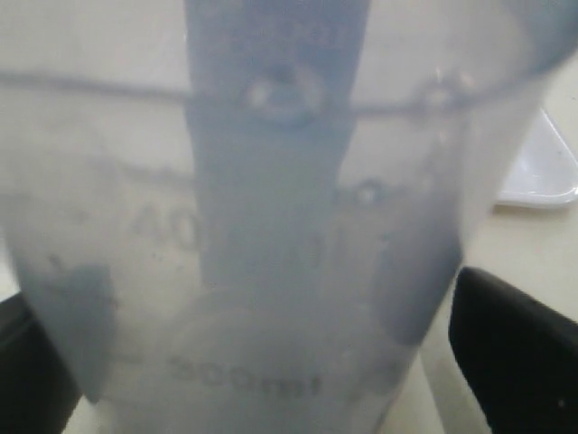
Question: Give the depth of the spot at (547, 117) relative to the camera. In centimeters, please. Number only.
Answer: 25.6

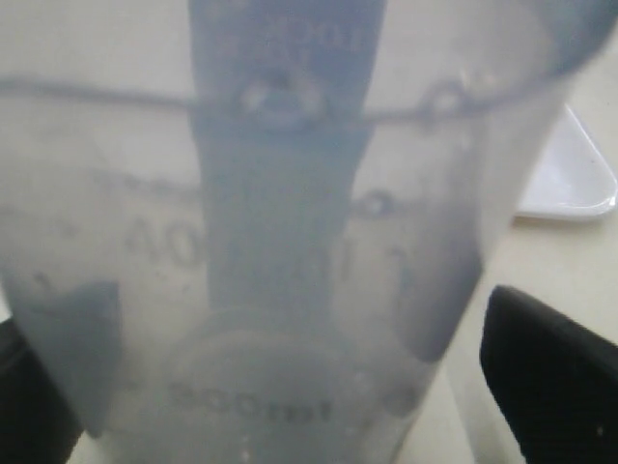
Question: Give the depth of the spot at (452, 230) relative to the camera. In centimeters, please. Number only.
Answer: 19.3

